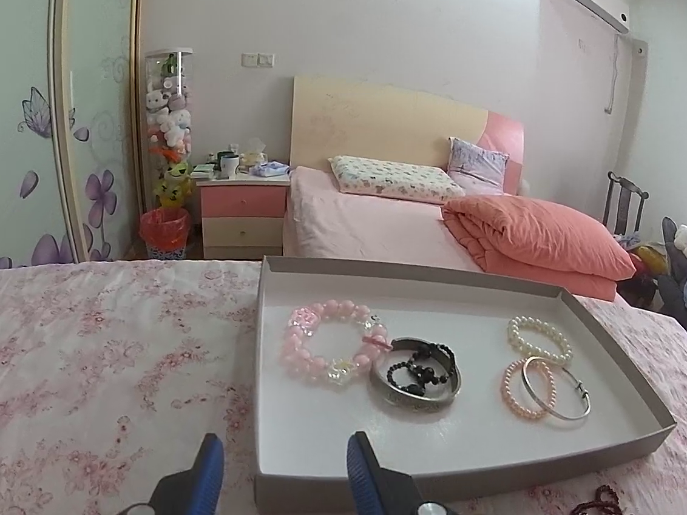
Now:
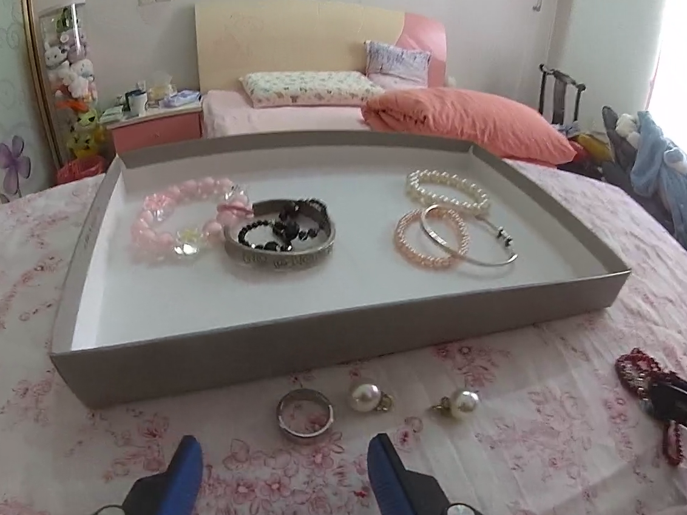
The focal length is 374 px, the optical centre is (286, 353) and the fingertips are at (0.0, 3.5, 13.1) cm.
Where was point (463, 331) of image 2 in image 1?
[548, 478]
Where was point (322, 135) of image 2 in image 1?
[442, 272]
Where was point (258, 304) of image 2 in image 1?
[404, 443]
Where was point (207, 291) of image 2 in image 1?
[360, 422]
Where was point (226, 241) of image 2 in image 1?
[372, 374]
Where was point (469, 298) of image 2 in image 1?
[559, 460]
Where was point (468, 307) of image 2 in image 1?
[559, 465]
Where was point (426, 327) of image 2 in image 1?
[526, 478]
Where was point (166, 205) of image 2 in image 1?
[314, 323]
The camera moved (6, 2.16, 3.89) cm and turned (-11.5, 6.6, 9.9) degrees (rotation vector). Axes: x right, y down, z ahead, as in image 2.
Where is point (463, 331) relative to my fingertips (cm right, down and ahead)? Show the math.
Match in image 1: (548, 478)
Lens distortion: too large to triangulate
Estimated depth: about 15.9 cm
Right of the camera: about 8.2 cm
Down from the camera: about -1.0 cm
Offset = (right, down, depth) - fingertips = (8.2, -1.0, 15.9) - (0.0, 3.5, 13.1) = (8.2, -4.5, 2.8) cm
Would the fingertips close on that exact spot? no
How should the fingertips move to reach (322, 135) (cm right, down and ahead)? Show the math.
Match in image 1: (442, 272)
Lens distortion: too large to triangulate
Estimated depth: about 26.9 cm
Right of the camera: about 3.0 cm
Down from the camera: about -17.9 cm
Offset = (right, down, depth) - fingertips = (3.0, -17.9, 26.9) - (0.0, 3.5, 13.1) = (3.0, -21.4, 13.8) cm
Would the fingertips close on that exact spot? no
